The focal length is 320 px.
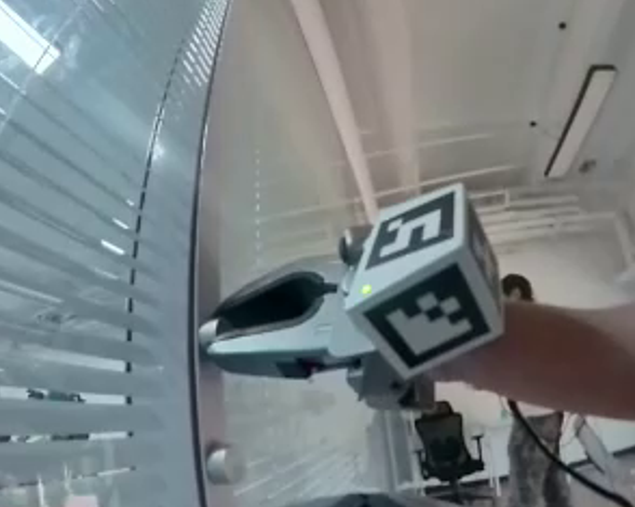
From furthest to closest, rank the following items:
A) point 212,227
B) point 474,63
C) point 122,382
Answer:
point 474,63, point 212,227, point 122,382

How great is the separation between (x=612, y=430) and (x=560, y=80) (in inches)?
135.66

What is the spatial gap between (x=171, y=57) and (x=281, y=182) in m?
0.310

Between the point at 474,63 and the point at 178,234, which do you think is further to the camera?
the point at 474,63

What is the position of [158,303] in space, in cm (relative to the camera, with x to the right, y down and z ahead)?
(-12.4, 3.5, 24.2)

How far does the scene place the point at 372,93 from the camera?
2.612 m

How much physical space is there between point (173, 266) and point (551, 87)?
330.2 centimetres

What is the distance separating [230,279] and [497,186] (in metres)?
3.825

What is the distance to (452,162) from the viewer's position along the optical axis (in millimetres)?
3220

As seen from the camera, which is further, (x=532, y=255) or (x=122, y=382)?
(x=532, y=255)

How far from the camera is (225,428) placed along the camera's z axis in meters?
0.241

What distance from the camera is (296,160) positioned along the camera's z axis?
76.7 cm

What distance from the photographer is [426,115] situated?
2.773 metres

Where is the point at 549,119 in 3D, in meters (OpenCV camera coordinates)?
(2.096, -1.358, 2.645)

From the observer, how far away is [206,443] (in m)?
0.213

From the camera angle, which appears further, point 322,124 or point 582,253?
point 582,253

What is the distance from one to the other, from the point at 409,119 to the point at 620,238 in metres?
2.746

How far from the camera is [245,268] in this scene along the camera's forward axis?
16.21 inches

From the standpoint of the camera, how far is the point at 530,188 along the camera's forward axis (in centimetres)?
334.6

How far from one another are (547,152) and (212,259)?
12.324 ft

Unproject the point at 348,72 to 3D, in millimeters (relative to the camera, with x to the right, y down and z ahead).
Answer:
(218, -1399, 2455)

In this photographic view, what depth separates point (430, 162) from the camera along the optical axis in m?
3.246

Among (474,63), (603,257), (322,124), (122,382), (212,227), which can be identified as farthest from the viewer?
(603,257)
